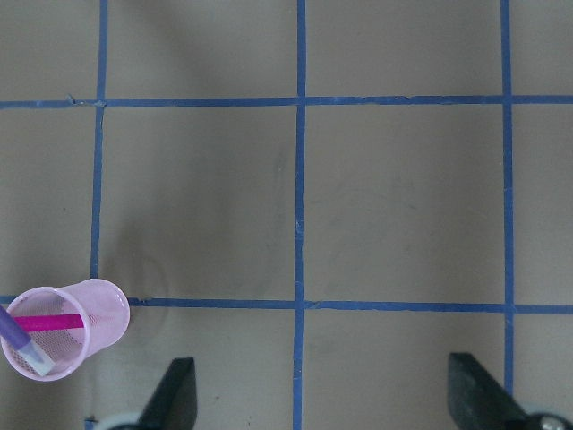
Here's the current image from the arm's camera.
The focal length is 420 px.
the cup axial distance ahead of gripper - 27.2 cm
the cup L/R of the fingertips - Left
